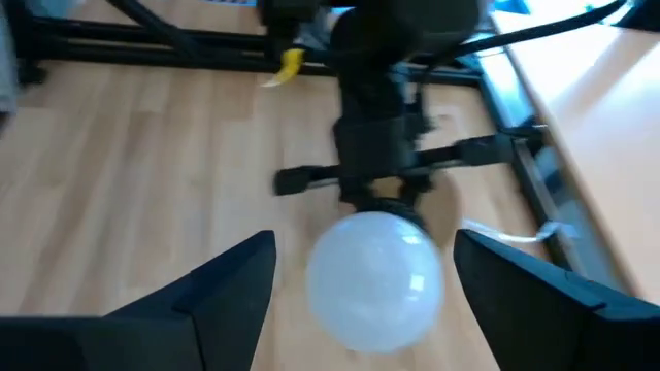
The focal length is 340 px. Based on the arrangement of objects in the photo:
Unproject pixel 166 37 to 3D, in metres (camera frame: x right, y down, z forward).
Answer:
(-0.254, -0.224, 0.496)

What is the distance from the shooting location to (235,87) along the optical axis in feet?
1.764

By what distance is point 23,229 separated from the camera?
371 mm

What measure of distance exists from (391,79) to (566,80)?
27.50 inches

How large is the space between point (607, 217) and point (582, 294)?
0.627m

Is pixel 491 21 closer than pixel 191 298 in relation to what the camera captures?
No

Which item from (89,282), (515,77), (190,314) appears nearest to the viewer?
(190,314)

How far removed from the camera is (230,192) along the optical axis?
1.434 feet

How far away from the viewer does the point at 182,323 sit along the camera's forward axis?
0.056 m

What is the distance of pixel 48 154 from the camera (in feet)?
1.391

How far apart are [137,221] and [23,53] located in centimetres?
32.4

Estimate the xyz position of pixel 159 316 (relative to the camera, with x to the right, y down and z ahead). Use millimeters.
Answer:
(-30, 22, 57)

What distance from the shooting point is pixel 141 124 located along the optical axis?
47.1 cm

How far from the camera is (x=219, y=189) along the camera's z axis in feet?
1.434

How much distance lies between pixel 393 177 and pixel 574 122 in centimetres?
60.4

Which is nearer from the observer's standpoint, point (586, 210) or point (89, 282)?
point (89, 282)

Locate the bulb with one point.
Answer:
(373, 278)

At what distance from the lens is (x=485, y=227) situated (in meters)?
0.474
